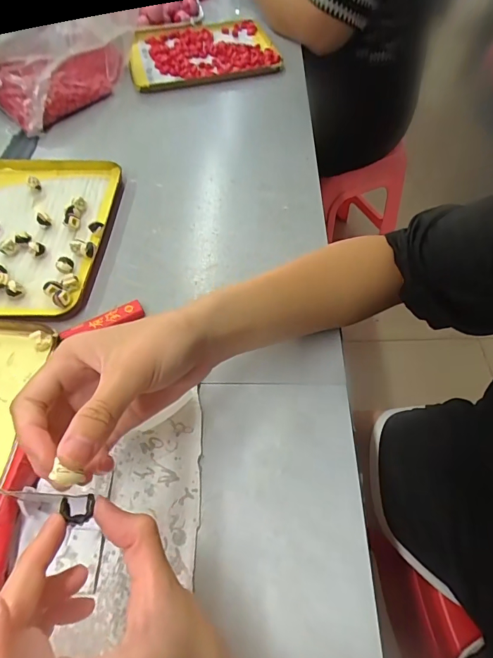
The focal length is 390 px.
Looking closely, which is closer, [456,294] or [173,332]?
[173,332]

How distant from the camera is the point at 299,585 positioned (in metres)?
0.254

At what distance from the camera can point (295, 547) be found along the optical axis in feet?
0.872

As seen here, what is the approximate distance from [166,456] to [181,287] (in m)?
0.167

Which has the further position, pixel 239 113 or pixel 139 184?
pixel 239 113

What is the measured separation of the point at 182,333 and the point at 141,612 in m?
0.136

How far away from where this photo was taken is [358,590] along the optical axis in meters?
0.250

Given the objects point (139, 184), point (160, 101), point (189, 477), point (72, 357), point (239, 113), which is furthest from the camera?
point (239, 113)

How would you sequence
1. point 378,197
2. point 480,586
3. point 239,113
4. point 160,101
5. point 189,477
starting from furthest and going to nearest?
point 378,197 → point 239,113 → point 160,101 → point 480,586 → point 189,477

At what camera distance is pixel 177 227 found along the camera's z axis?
43.8 cm

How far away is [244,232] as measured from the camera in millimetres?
436

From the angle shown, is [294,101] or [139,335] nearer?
[139,335]

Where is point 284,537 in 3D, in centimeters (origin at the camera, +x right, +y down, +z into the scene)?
(2.6, 14.3, 26.9)

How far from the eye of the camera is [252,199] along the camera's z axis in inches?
18.38

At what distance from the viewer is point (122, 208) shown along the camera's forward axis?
46.0cm

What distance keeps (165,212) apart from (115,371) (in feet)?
0.969

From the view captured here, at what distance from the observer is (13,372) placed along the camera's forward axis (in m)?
0.342

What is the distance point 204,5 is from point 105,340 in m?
0.939

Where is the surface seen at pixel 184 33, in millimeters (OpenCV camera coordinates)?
(-109, -521, 692)

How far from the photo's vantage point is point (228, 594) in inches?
9.95

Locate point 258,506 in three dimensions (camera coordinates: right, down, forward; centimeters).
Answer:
(0.9, 12.6, 28.0)

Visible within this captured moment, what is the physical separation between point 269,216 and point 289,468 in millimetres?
281

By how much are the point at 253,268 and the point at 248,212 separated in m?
0.084
